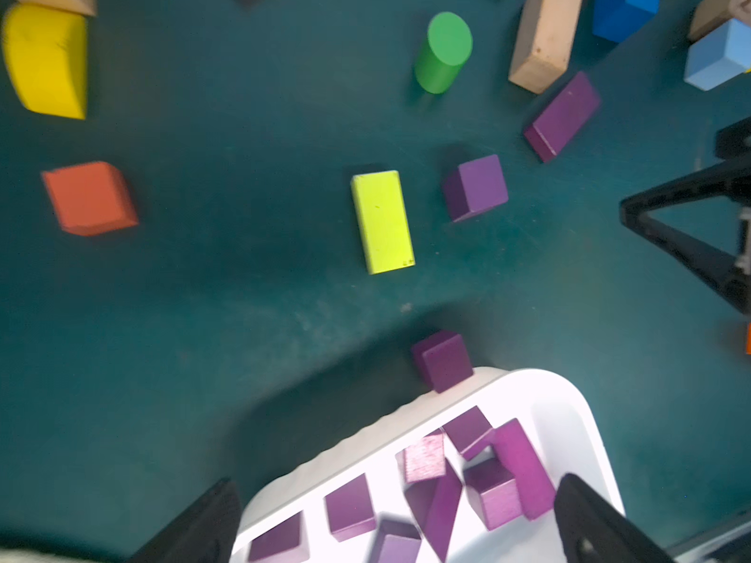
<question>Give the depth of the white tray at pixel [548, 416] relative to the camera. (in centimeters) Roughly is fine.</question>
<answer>23 centimeters</answer>
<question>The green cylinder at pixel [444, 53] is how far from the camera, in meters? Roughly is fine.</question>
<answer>0.20 meters</answer>
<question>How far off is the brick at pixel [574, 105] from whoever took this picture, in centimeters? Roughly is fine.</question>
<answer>24 centimeters</answer>
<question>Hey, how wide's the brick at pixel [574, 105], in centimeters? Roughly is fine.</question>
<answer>3 centimeters</answer>
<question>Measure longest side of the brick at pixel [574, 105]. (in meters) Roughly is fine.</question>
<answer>0.06 meters</answer>
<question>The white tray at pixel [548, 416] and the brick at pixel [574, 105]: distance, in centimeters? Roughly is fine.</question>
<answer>22 centimeters</answer>
